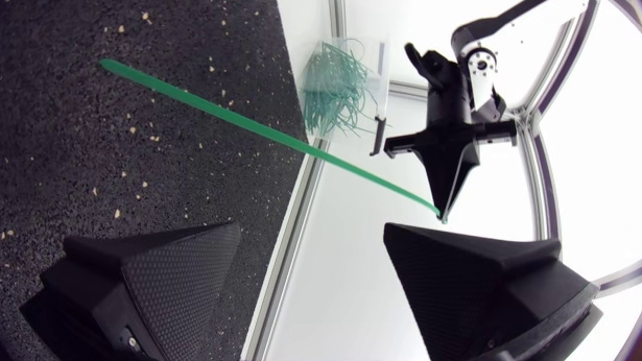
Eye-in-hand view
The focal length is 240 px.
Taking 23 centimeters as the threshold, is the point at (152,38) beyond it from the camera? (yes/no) no
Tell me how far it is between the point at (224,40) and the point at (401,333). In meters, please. around 0.641 meters
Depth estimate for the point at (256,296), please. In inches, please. around 15.7 inches
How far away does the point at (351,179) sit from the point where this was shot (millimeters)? around 659 millimeters
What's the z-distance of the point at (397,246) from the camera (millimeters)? around 88 millimeters
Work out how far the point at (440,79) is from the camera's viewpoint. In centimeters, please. around 24.9 centimeters
